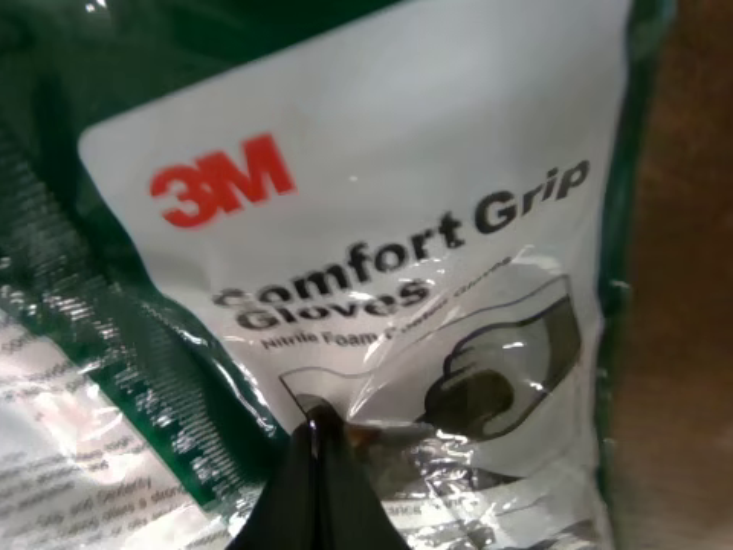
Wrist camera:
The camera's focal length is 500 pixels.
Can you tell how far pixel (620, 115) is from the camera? Close to 70 mm.
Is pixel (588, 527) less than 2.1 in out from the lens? no
